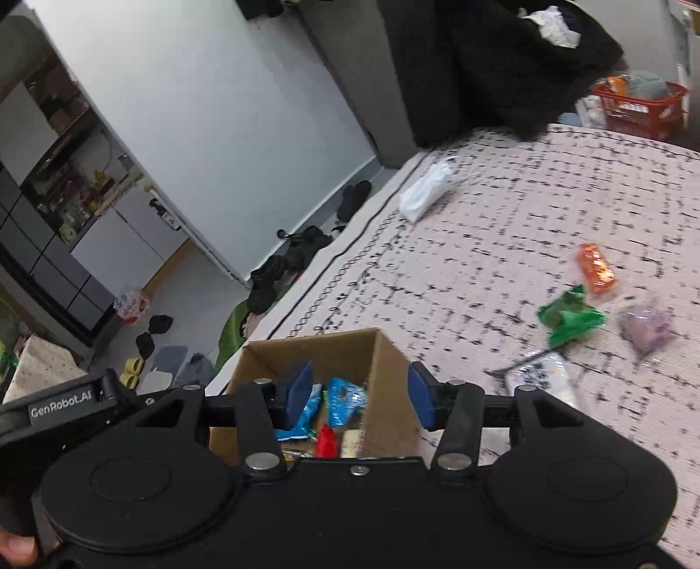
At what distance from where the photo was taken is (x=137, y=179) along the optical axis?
188.2 cm

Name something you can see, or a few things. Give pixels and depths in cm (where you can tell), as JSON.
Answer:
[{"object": "white packet", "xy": [543, 377], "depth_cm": 21.7}, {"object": "orange snack", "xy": [595, 269], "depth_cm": 24.5}, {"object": "red basket", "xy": [635, 110]}]

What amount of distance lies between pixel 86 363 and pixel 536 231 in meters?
3.27

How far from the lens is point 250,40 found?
1.02m

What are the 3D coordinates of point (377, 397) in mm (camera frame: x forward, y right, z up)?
(211, 12, -73)

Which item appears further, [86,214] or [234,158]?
[86,214]

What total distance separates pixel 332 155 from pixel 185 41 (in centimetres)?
88.2

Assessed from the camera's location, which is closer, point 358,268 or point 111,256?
point 358,268

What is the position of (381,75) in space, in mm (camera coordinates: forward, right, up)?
(1134, 89, 873)

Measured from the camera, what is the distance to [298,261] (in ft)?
4.39

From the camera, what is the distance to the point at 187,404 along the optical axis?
7.5 centimetres

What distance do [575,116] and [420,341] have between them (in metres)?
0.46

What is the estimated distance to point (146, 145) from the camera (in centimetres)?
95.1

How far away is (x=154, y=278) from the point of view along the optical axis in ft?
7.06

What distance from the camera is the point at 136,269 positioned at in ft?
6.77

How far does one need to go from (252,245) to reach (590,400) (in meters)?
1.37

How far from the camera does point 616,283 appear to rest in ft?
0.79
